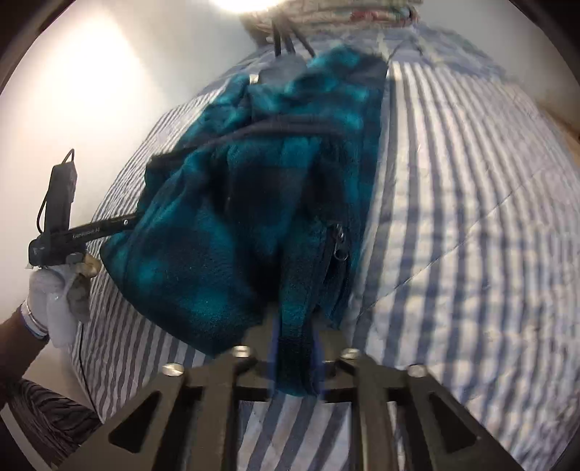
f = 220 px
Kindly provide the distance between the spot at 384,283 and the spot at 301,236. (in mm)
about 79mm
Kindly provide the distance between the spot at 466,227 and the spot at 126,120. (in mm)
about 773mm
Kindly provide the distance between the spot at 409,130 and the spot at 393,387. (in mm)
about 269mm
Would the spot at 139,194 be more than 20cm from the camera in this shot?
yes
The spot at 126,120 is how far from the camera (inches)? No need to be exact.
about 17in
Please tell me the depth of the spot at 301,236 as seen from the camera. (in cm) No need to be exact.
about 13cm
